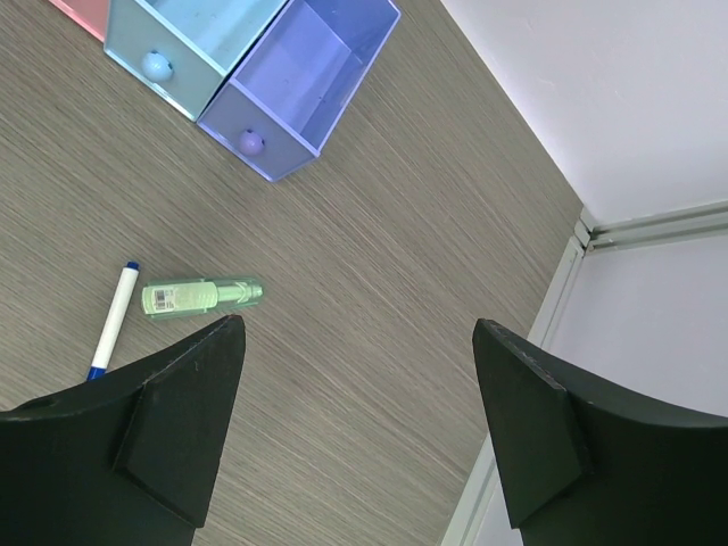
**Question:** Does the end effector need a leftward or rightward shift to align with the small green-white bottle at <190, 296>?
**Answer:** left

**Question:** Does the end effector need a leftward or rightward shift to align with the purple-blue bin at <342, 34>?
**Answer:** left

**Question:** Does the end effector need a leftward or rightward shift to align with the barcode label at <163, 296>?
**Answer:** left

**Question:** How far does the hand need to go straight ahead to be even with the purple-blue bin at <342, 34> in cm? Number only.
**Answer:** 34.6

